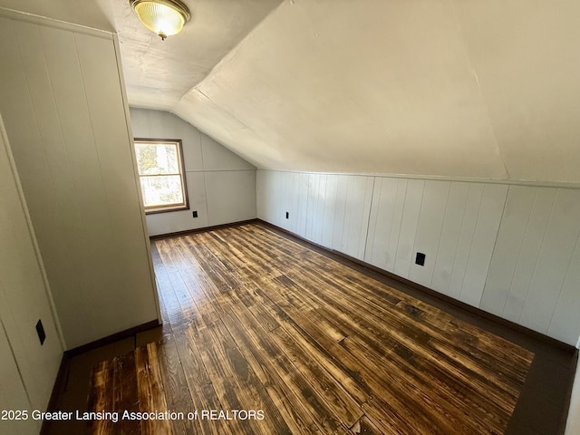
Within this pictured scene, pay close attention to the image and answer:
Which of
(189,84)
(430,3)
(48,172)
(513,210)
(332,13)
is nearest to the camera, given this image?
(430,3)

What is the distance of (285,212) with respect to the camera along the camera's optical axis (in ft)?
14.2

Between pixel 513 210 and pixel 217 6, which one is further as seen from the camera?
pixel 513 210

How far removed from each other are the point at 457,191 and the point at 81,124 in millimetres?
2992

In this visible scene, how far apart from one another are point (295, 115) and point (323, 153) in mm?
704

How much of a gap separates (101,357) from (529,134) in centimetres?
312

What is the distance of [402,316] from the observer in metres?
2.03

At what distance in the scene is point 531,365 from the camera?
1574mm

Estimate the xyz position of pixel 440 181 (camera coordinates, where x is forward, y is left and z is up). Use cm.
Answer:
(220, -148, 35)

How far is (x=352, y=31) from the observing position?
115cm

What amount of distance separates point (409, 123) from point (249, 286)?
213cm

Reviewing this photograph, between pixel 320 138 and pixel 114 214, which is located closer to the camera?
pixel 114 214

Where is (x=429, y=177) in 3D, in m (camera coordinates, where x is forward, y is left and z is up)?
(2.26, -1.40, 0.41)

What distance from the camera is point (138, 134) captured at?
11.6 feet

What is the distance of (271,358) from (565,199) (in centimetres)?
240

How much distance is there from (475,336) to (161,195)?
4.61 m

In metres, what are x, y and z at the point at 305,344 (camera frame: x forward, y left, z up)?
(1.71, -0.12, -0.97)

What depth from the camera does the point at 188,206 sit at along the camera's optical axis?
4.21m

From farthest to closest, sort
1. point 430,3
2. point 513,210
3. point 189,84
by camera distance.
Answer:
1. point 189,84
2. point 513,210
3. point 430,3

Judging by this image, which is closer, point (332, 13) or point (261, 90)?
point (332, 13)

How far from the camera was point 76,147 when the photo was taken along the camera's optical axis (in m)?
1.42

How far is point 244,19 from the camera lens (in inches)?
51.8

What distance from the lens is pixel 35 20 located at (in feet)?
3.96
